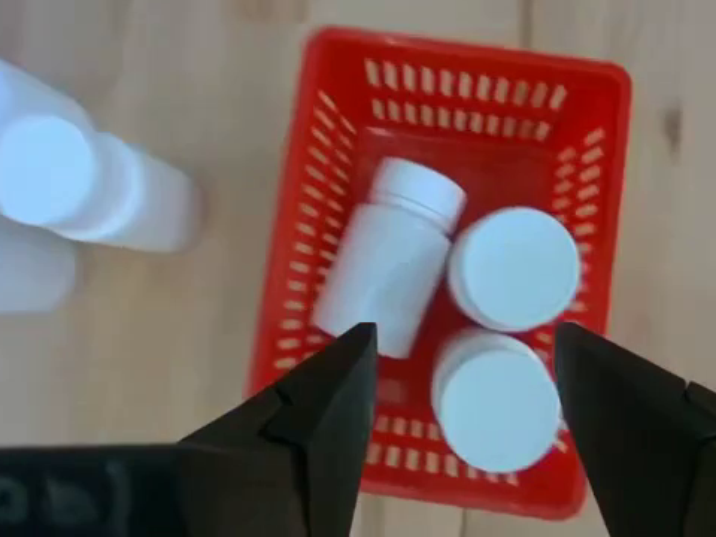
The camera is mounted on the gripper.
Using top-left origin pixel coordinates, which of the round white cap located at (410, 187) or the bottle located at (384, 276) has the minimum vertical coordinate?
=> the round white cap
Sorting the round white cap located at (410, 187) and the bottle located at (384, 276) by pixel row counted from the top, largest first, which ends up first in the list: the round white cap located at (410, 187) or the bottle located at (384, 276)?
=> the bottle
After mirroring the image top-to-bottom, is the red basket located at (507, 117) on the left or right side?
=> right
